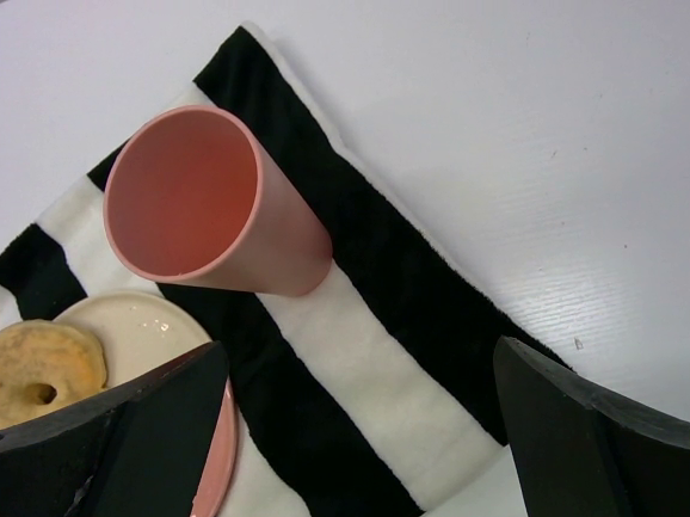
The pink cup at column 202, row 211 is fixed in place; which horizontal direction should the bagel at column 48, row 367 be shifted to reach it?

right

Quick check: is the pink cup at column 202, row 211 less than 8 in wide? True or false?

true

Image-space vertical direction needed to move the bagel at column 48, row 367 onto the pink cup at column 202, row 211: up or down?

up

